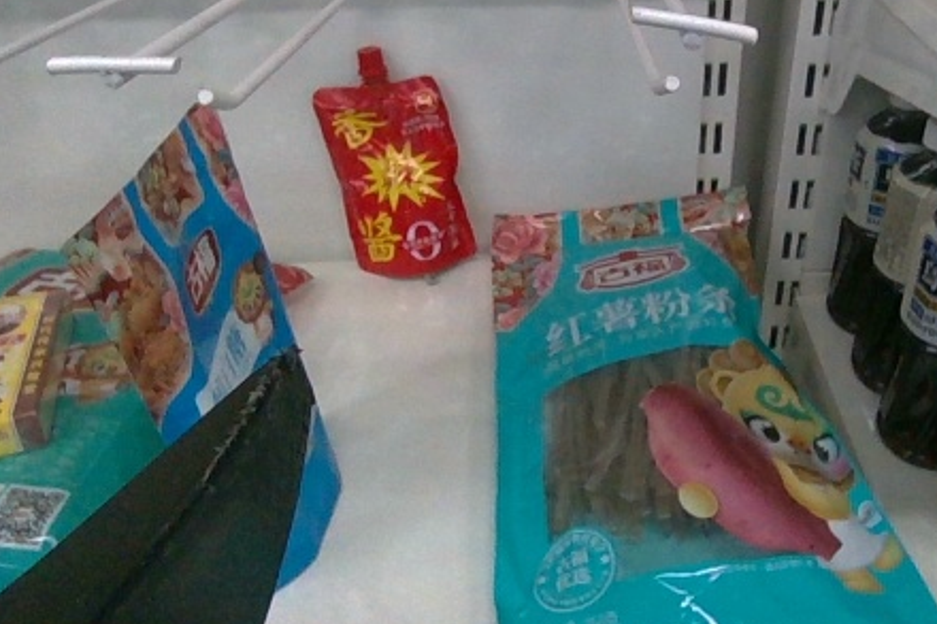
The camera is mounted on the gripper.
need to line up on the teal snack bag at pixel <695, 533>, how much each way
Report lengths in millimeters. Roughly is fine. right by 49; down by 275
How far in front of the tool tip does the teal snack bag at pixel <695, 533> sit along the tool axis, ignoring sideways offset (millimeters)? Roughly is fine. 194
